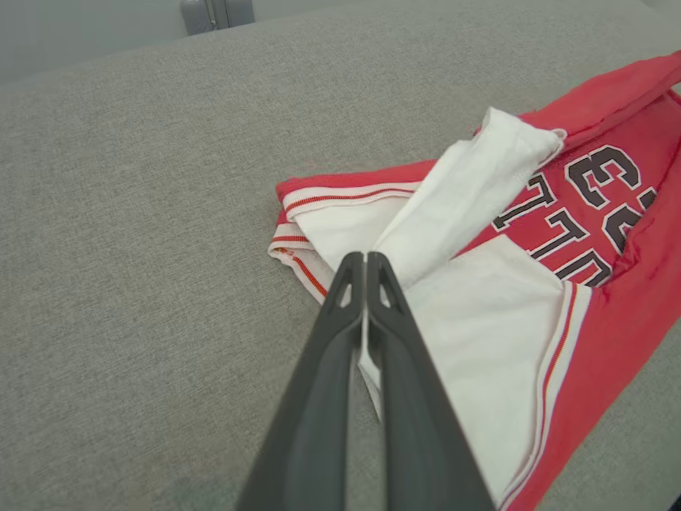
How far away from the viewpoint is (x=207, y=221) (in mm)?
215

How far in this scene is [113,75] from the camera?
0.884 ft

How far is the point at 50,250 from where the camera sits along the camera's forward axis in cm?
19.9

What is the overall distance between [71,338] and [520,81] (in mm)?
389

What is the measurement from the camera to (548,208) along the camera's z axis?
0.804 ft

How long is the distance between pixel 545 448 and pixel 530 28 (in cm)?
40.4

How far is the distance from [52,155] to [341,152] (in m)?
0.19

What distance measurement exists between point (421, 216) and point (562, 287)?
12.5cm

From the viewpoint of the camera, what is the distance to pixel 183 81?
0.27 m

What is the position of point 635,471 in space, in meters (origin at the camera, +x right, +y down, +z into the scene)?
(0.182, 0.134, 0.201)

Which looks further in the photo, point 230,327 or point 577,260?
point 577,260

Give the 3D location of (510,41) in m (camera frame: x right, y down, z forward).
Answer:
(0.174, -0.219, 0.336)

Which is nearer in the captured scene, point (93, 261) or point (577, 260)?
point (93, 261)

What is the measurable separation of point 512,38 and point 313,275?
1.095 feet

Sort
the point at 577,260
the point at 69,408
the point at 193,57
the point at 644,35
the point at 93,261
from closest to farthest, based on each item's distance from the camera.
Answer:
1. the point at 69,408
2. the point at 93,261
3. the point at 577,260
4. the point at 193,57
5. the point at 644,35

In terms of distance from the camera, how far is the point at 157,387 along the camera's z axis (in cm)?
17.7

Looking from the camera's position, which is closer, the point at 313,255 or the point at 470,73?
the point at 313,255

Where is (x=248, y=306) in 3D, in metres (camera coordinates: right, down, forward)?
(-0.051, 0.028, 0.197)

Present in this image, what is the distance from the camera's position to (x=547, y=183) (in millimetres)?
253

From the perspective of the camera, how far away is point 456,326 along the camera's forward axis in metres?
0.20

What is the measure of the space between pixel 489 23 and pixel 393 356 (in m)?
0.41

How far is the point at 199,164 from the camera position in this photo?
232 millimetres

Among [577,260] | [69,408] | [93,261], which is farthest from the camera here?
[577,260]
